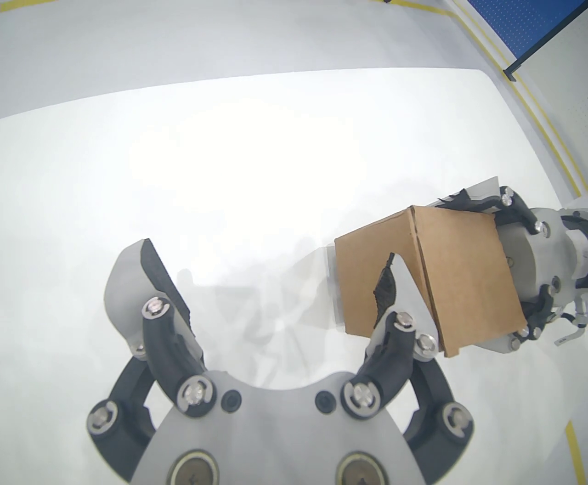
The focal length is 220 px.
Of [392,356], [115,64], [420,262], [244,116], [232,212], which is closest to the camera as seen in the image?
[392,356]

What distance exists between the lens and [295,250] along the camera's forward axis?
0.201m

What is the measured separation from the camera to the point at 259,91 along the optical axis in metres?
0.230

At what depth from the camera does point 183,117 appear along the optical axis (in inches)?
7.82

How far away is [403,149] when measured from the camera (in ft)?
0.901

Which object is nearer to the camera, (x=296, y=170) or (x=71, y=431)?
(x=71, y=431)

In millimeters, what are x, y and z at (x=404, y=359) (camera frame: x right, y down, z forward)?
(39, 36, 67)

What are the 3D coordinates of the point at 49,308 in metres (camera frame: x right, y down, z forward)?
(-0.159, 0.043, 0.140)

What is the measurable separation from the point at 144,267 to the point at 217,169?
0.461 ft

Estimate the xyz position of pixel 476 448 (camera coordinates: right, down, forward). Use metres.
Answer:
(0.213, 0.221, 0.210)

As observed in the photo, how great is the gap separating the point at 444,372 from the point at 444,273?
0.172 metres

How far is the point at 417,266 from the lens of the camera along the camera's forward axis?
117 millimetres

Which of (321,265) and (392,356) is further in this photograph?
(321,265)

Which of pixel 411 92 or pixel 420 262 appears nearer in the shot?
pixel 420 262

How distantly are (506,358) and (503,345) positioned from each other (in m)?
0.180

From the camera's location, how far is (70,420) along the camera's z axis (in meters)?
0.129

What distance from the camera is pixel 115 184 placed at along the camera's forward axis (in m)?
0.170

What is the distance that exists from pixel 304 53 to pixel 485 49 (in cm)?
221.0

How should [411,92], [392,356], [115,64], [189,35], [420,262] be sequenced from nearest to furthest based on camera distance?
[392,356] < [420,262] < [411,92] < [115,64] < [189,35]

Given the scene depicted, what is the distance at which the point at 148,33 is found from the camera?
37.04 inches

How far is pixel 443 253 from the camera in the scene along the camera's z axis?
0.122m

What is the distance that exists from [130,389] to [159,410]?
0.345 ft

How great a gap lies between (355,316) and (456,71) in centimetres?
49.8
